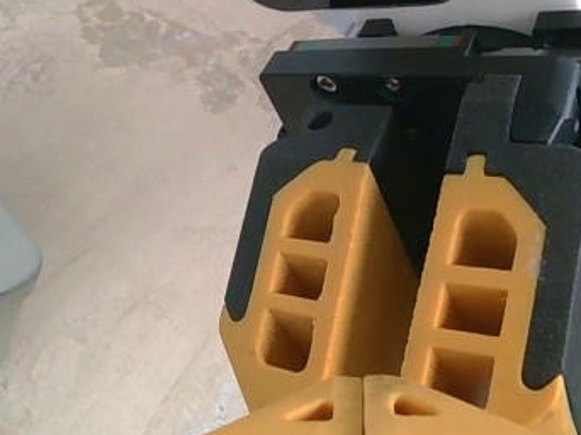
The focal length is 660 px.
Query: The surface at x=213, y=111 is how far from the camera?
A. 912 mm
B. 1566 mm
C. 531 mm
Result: C.
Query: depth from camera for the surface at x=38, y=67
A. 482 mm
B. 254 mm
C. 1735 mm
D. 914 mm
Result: A.
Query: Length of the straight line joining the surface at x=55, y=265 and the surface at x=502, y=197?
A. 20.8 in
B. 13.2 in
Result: B.
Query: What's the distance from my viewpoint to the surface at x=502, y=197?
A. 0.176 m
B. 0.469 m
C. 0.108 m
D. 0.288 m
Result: C.
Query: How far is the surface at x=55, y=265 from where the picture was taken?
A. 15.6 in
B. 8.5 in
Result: A.
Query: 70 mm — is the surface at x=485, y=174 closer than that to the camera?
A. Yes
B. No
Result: B.
